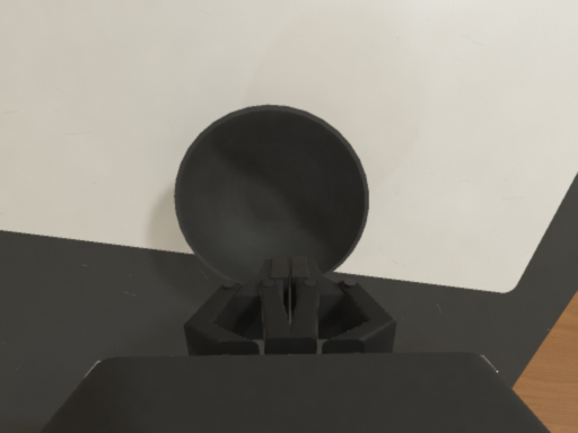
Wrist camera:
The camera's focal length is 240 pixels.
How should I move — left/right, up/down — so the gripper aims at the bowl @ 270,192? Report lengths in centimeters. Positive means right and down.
(-1.6, -2.0)
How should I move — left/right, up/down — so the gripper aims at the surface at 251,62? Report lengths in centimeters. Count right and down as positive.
(-2.8, -11.9)
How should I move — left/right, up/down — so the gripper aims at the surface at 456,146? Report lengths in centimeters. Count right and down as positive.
(14.1, -5.9)
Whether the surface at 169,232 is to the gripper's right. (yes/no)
no
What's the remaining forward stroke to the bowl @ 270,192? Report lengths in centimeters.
10.3
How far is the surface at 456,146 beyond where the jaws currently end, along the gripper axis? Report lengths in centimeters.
10.7
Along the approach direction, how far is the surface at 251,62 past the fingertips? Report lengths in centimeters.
10.5
